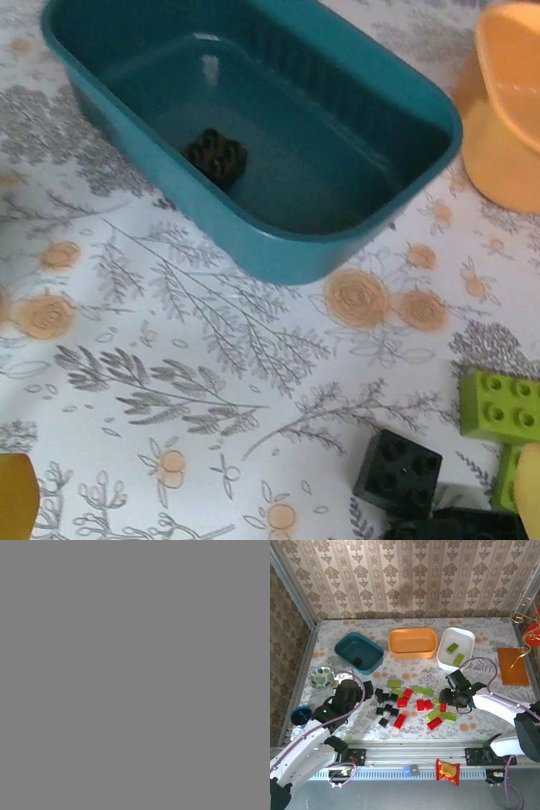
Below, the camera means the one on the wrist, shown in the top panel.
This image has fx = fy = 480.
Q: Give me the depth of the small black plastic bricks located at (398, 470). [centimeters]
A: About 22.4cm from the camera.
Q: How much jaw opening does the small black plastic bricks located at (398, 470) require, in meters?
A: Maybe 0.034m.
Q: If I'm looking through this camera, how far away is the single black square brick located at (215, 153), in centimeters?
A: About 29.9cm from the camera.
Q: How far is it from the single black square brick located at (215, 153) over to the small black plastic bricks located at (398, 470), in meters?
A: It comes to 0.208m.
